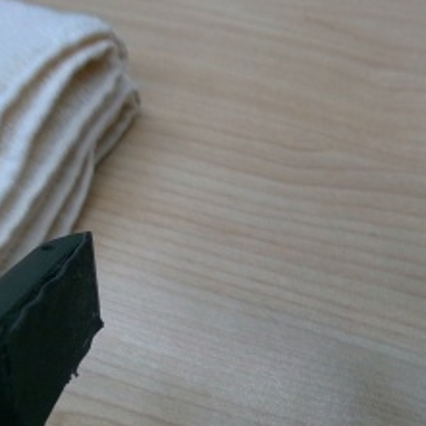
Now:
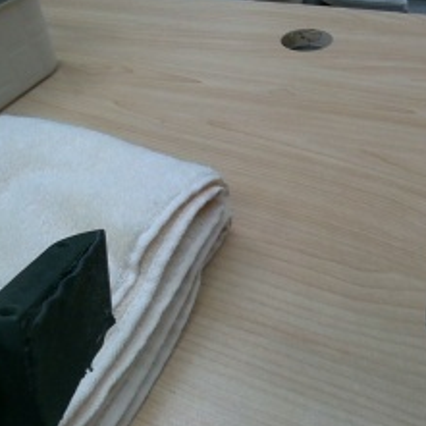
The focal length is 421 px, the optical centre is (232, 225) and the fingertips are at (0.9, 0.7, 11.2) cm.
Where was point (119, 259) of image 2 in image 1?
out of view
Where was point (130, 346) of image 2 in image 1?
out of view
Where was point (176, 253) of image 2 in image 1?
[49, 125]
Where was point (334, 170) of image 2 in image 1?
[270, 40]
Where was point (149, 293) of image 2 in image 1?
[11, 175]
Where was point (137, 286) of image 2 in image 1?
out of view
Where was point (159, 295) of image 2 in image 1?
[27, 179]
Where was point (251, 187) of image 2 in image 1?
[169, 63]
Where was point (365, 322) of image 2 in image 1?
[298, 208]
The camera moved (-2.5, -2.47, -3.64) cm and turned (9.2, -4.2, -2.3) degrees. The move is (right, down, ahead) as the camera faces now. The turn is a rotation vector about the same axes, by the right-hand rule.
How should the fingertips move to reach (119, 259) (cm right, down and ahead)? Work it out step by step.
Match in image 1: out of view, so can't triangulate
Depth ~ 17.6 cm
Right of the camera = (x - centre x) * depth / focal length = (119 - 232) * 17.6 / 421 = -4.7 cm
Down from the camera = (y - centre y) * depth / focal length = (259 - 225) * 17.6 / 421 = 1.4 cm
From the fingertips = (right, down, depth) - fingertips = (-4.7, 1.4, 17.6) - (0.9, 0.7, 11.2) = (-5.6, 0.7, 6.4) cm
If I closed now, would that point be between the fingertips? no
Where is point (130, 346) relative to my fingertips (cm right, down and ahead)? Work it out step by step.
Match in image 1: out of view, so can't triangulate
Depth ~ 16.5 cm
Right of the camera = (x - centre x) * depth / focal length = (130 - 232) * 16.5 / 421 = -4.0 cm
Down from the camera = (y - centre y) * depth / focal length = (346 - 225) * 16.5 / 421 = 4.7 cm
From the fingertips = (right, down, depth) - fingertips = (-4.0, 4.7, 16.5) - (0.9, 0.7, 11.2) = (-4.9, 4.0, 5.3) cm
If I closed now, would that point be between the fingertips? no
